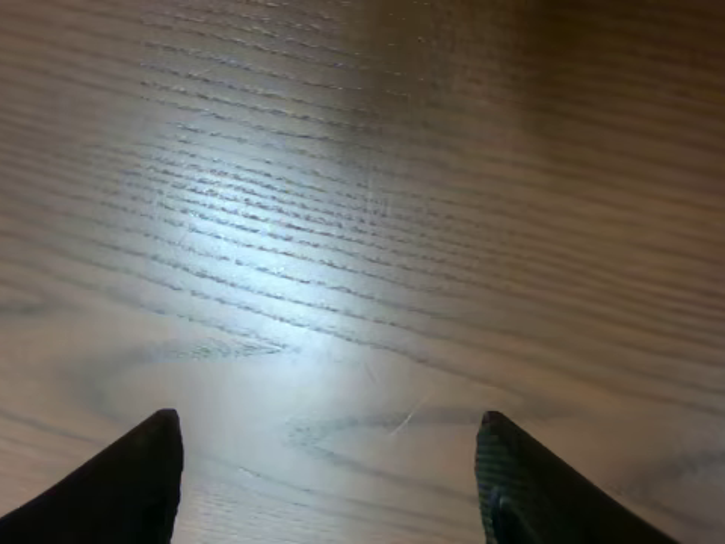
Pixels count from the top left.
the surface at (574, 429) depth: 20.1 centimeters
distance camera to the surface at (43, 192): 15.5 centimeters
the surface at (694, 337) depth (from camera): 17.8 centimeters
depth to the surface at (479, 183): 15.1 centimeters
